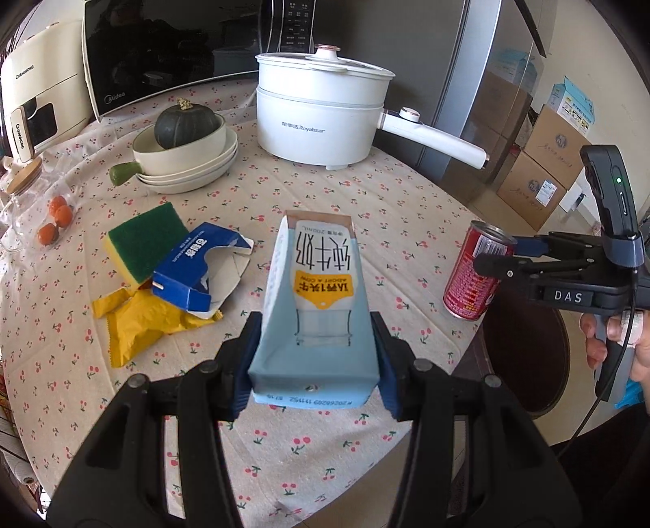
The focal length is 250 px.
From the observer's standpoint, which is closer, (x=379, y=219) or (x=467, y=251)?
(x=467, y=251)

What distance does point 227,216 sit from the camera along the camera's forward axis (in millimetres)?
297

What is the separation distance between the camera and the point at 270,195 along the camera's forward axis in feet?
1.086

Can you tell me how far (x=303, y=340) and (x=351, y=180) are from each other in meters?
0.335

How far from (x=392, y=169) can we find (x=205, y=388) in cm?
45.1

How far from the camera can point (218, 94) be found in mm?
412

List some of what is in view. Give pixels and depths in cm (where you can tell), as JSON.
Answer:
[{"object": "microwave", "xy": [162, 53]}, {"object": "dark round bin", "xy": [524, 358]}, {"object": "torn blue box", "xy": [195, 267], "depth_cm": 20.9}, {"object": "white electric pot", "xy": [320, 109], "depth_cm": 30.5}, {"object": "yellow wrapper", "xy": [142, 320], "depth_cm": 17.8}, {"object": "pale blue milk carton", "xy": [315, 300], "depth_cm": 10.2}]

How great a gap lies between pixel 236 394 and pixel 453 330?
0.232 metres

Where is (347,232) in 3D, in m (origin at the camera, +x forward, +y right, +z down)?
(0.144, 0.019, -0.014)

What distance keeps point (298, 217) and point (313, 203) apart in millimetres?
187

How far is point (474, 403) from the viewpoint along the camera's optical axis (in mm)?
58

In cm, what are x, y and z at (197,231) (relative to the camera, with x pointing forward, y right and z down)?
(24.4, -12.4, -2.5)

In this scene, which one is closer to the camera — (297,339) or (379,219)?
(297,339)

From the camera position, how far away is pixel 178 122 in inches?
10.59

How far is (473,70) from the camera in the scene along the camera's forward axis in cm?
30.4

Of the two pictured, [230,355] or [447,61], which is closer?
[230,355]

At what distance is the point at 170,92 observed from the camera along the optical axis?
1.136 ft

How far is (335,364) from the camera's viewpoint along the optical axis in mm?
80
